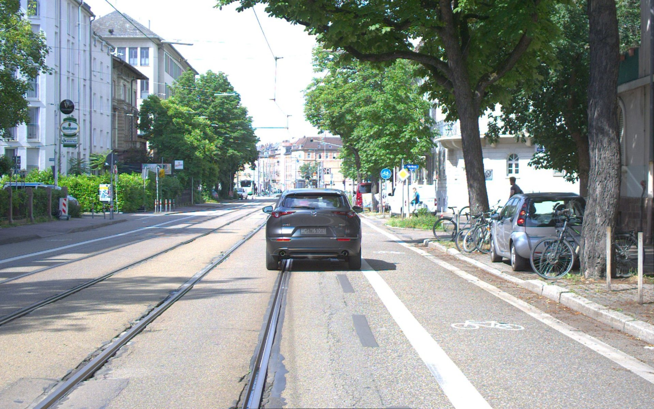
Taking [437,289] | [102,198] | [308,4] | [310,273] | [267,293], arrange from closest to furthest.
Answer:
[267,293] → [437,289] → [310,273] → [308,4] → [102,198]

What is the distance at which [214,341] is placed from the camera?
38.6 ft

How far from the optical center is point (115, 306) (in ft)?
49.8

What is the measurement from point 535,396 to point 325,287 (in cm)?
989

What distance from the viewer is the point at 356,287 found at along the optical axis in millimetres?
18291

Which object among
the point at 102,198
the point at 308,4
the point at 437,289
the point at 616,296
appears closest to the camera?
the point at 616,296

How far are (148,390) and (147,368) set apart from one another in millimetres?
1069

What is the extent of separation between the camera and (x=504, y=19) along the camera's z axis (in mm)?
30106

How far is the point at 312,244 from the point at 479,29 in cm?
1507

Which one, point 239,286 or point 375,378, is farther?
point 239,286

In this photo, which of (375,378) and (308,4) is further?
(308,4)

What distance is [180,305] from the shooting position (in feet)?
51.2

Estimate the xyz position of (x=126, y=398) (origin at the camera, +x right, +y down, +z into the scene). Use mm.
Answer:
(-1480, 1468, 8720)

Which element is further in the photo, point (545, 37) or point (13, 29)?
point (13, 29)

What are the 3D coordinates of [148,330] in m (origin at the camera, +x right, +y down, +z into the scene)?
(-1.94, 1.42, 12.86)

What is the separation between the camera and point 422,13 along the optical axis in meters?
30.1

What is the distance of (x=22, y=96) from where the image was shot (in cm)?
3770

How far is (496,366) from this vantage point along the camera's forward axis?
10388 millimetres

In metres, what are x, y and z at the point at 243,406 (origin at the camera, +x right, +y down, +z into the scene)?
(-0.58, 1.45, 8.27)

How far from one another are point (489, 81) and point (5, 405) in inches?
959

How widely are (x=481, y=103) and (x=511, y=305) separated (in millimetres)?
14335

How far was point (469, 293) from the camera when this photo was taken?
1787 cm

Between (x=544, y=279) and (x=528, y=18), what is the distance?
382 inches
